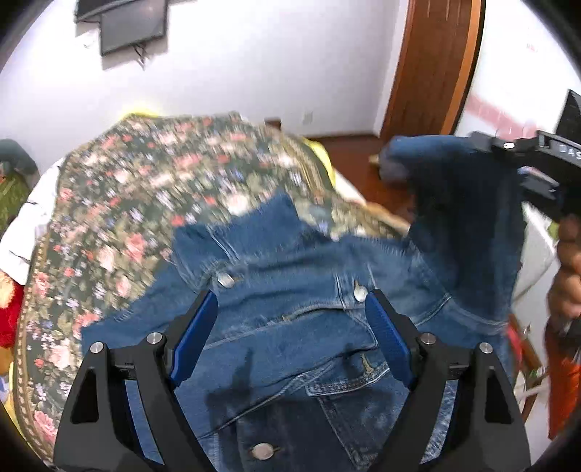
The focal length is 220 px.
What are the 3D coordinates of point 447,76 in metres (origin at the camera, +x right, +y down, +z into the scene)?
(1.227, -1.236, 1.081)

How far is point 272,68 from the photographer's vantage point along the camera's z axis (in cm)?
121.6

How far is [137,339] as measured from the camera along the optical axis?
207 millimetres

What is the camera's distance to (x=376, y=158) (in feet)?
5.405

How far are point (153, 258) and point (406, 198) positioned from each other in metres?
1.547

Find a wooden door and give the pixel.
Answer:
(431, 65)

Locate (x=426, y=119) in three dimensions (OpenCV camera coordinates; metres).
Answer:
(1.151, -0.969, 1.464)

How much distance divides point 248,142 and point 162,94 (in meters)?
1.040

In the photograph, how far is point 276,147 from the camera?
1.692ft

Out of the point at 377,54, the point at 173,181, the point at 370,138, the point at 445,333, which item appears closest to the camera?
the point at 445,333

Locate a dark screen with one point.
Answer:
(131, 28)

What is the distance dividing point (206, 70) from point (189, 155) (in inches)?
41.73

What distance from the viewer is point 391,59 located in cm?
145.8

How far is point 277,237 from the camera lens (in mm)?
299

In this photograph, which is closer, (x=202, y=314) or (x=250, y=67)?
(x=202, y=314)

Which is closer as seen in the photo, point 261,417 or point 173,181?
point 261,417

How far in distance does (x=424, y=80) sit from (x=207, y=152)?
1.913 meters

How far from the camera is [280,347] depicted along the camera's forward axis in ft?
0.688

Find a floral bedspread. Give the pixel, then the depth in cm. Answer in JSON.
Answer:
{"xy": [163, 174], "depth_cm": 38.6}

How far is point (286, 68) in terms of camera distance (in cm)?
125.6

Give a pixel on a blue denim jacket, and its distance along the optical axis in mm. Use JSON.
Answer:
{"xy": [290, 326], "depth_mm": 228}
